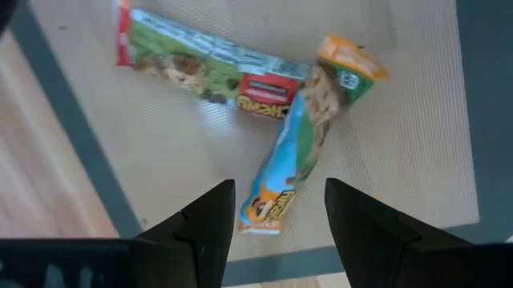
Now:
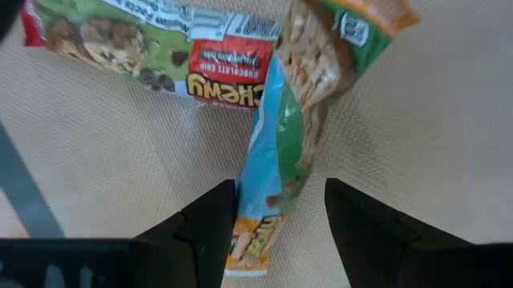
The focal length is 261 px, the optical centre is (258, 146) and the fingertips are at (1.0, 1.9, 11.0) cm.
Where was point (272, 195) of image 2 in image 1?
[289, 177]
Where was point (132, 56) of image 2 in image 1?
[198, 79]
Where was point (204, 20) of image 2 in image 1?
[251, 59]
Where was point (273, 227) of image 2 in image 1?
[288, 198]
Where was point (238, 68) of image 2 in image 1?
[273, 94]
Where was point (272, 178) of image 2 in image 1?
[291, 165]
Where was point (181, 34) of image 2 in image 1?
[233, 66]
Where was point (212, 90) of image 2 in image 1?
[253, 106]
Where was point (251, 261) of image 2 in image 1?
[270, 222]
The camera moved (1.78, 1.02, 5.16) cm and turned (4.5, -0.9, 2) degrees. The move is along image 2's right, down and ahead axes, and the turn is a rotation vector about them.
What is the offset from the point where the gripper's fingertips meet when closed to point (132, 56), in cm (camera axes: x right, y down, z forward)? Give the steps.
In image 1: (198, 79)
Lens distortion: small
Without the rotation = (198, 79) rotated by (-4.5, 0.9, -2) degrees = (201, 103)
Parallax in x = 201 − 132 = 69 px
Pixels from centre = 201 − 258 = -57 px
Depth = (focal length × move right − pixels from centre × move ahead) / parallax = (261 × 1.78 − (-57) × 5.16) / 69 = (464.58 − (-294.12)) / 69 = 758.7 / 69 = 11.0 cm
Right of the camera = (x − centre x) × depth / focal length = (132 − 258) × 11.0 / 261 = -5.3 cm
Down from the camera = (y − centre y) × depth / focal length = (56 − 146) × 11.0 / 261 = -3.8 cm
From the fingertips = (right, down, depth) − fingertips = (-5.3, -3.8, 11.0) − (1.0, 1.9, 11.0) = (-6.3, -5.7, 0.0) cm
Is that point where the fingertips would close? no
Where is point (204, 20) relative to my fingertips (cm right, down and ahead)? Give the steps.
In image 1: (251, 59)
Lens distortion: small
Without the rotation = (251, 59) rotated by (-4.5, 0.9, -2) degrees = (253, 81)
Parallax in y = 81 − 20 = 61 px
Pixels from centre = 81 − 146 = -65 px
Depth = (focal length × move down − pixels from centre × move ahead) / parallax = (261 × 1.02 − (-65) × 5.16) / 61 = (266.22 − (-335.4)) / 61 = 601.62 / 61 = 9.9 cm
Right of the camera = (x − centre x) × depth / focal length = (204 − 258) × 9.9 / 261 = -2.0 cm
Down from the camera = (y − centre y) × depth / focal length = (20 − 146) × 9.9 / 261 = -4.8 cm
From the fingertips = (right, down, depth) − fingertips = (-2.0, -4.8, 9.9) − (1.0, 1.9, 11.0) = (-3.0, -6.7, -1.1) cm
Is that point where the fingertips would close? no
